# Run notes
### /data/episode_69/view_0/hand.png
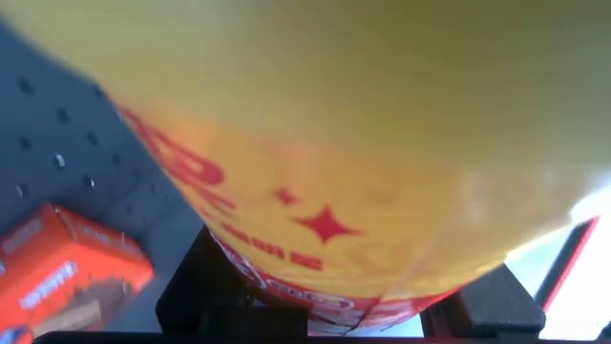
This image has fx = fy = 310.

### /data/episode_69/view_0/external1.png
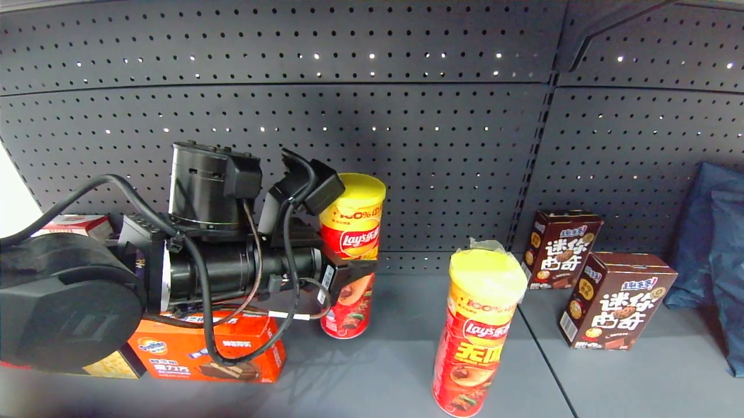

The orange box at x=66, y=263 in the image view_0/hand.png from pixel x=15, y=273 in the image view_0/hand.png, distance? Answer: About 0.9 inches.
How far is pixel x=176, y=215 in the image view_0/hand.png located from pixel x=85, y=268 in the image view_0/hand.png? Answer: About 3.6 inches.
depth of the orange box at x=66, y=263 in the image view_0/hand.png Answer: About 7.9 inches.
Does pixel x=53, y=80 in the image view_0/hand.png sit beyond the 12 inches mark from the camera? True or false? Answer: False.
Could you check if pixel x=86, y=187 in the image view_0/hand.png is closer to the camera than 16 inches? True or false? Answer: True.
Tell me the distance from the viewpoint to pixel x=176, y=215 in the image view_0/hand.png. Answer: About 11.6 inches.
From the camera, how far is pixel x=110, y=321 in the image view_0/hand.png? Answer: About 10.2 inches.
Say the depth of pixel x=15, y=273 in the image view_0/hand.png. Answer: About 7.2 inches.
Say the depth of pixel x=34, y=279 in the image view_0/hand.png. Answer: About 7.4 inches.
